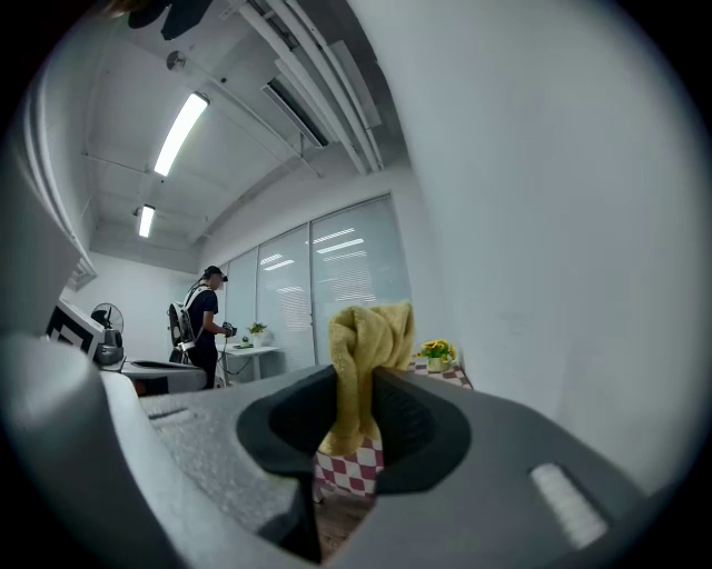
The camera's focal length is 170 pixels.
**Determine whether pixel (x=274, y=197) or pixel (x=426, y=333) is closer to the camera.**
pixel (x=426, y=333)

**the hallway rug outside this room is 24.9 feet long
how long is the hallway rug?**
the hallway rug is 24.9 feet long.

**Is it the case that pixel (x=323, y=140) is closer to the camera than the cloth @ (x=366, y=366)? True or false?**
False

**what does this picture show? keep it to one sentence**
a fisheye view from a gripper holding a yellow cloth in a white room, with a person in dark clothes standing in the background.

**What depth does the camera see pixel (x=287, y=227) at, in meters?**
2.21

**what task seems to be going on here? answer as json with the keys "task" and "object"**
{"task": "picking up or moving a cloth", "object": "yellow cloth"}

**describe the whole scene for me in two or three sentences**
a grey and black gripper is holding up a yellow cloth, with a red and white checkered surface and a pot of yellow flowers behind it. further back, a person in a dark cap and dark clothes wears a backpack-like rig and holds a device near a white table with a plant. the room has white walls, large frosted-looking glass panels, long ceiling lights and exposed pipes.

